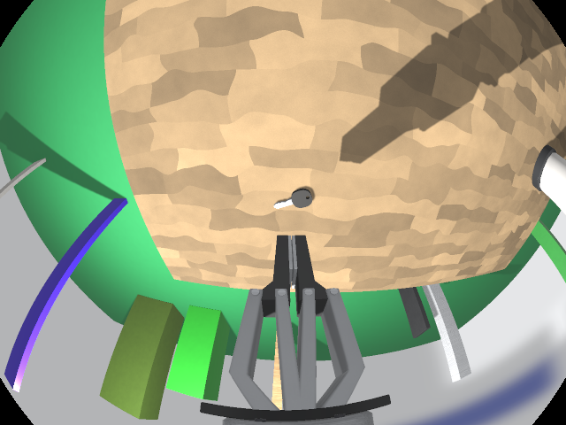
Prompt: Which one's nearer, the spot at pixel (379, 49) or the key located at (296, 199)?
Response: The spot at pixel (379, 49).

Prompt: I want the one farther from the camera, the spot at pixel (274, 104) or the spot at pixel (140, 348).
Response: The spot at pixel (140, 348).

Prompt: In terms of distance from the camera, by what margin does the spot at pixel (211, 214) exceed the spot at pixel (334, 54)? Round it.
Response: 0.11 m.

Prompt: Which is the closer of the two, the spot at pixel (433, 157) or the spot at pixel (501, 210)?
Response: The spot at pixel (433, 157).

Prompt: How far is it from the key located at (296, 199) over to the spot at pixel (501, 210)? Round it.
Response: 0.37 m.

